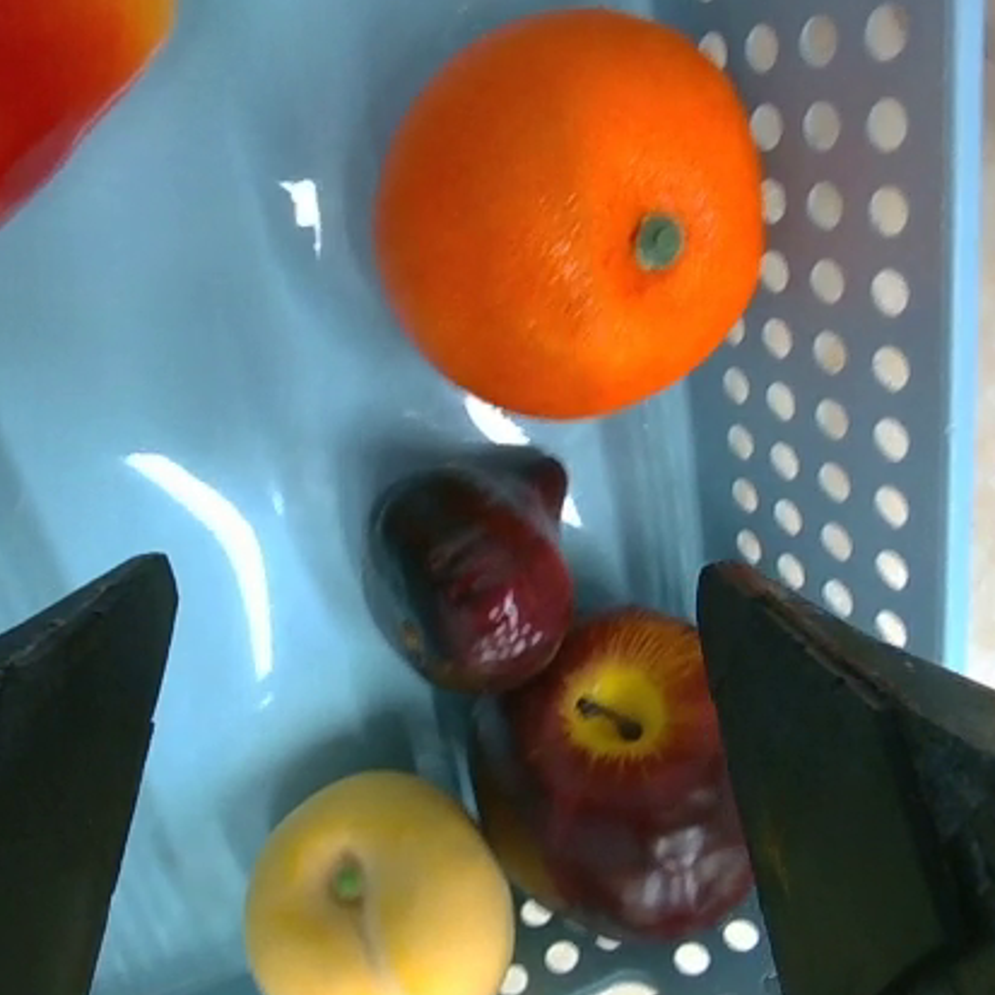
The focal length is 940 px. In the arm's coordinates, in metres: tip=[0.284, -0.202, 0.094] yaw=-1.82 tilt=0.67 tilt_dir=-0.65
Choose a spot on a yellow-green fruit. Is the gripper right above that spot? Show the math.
Yellow-green fruit: pixel (379, 895)
Spot straight below the gripper: (342, 463)
Error right in the image ≈ -0.002 m
Error up in the image ≈ -0.089 m
Image right, in the arm's axes = (cos(yaw), sin(yaw)) = (cos(-1.82), sin(-1.82)) = (-0.247, -0.969)
Image up, in the arm's axes = (-sin(yaw), cos(yaw)) = (0.969, -0.247)
Move = error right × image right + error up × image up = -0.002 × (-0.247, -0.969) + (-0.089) × (0.969, -0.247) = (-0.086, 0.024) m
New position = tip + move = (0.284, -0.202) + (-0.086, 0.024) = (0.198, -0.178) m
Length of the move = √((-0.086)² + 0.024²) = 0.089 m
Lined up (within 0.02 m)? 0.089 ≥ 0.02, so no
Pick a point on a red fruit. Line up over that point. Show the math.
Red fruit: pixel (470, 577)
Spot straight below the gripper: (342, 463)
Error right in the image ≈ 0.018 m
Error up in the image ≈ -0.015 m
Image right, in the arm's axes = (cos(yaw), sin(yaw)) = (cos(-1.82), sin(-1.82)) = (-0.247, -0.969)
Image up, in the arm's axes = (-sin(yaw), cos(yaw)) = (0.969, -0.247)
Move = error right × image right + error up × image up = 0.018 × (-0.247, -0.969) + (-0.015) × (0.969, -0.247) = (-0.019, -0.014) m
New position = tip + move = (0.284, -0.202) + (-0.019, -0.014) = (0.265, -0.216) m
Length of the move = √((-0.019)² + (-0.014)²) = 0.024 m
Lined up already (within 0.02 m)? 0.024 ≥ 0.02, so no
